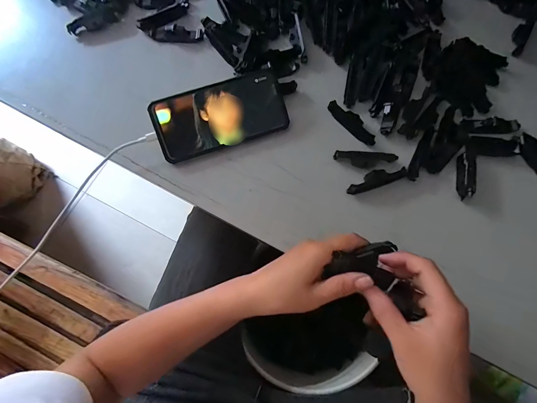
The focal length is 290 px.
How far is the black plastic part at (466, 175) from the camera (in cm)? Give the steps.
Edges: (464, 151), (464, 198)
Actual size parallel to the image plane ≈ 6.0 cm
Size in pixels = 198 - 151 = 47 px
Depth = focal length · actual size / size in pixels = 290 · 6.0 / 47 = 37.0 cm
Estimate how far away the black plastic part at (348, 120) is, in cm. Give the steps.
Edges: (329, 102), (375, 143)
Actual size parallel to the image plane ≈ 8.2 cm
Size in pixels = √((375 - 329)² + (143 - 102)²) = 62 px
Depth = focal length · actual size / size in pixels = 290 · 8.2 / 62 = 38.4 cm
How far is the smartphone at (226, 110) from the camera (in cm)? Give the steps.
Edges: (156, 134), (282, 96)
Actual size parallel to the image plane ≈ 17.2 cm
Size in pixels = √((282 - 156)² + (134 - 96)²) = 132 px
Depth = focal length · actual size / size in pixels = 290 · 17.2 / 132 = 37.8 cm
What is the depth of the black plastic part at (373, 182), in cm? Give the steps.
Edges: (346, 190), (406, 170)
Actual size parallel to the image plane ≈ 8.1 cm
Size in pixels = √((406 - 346)² + (190 - 170)²) = 63 px
Depth = focal length · actual size / size in pixels = 290 · 8.1 / 63 = 37.3 cm
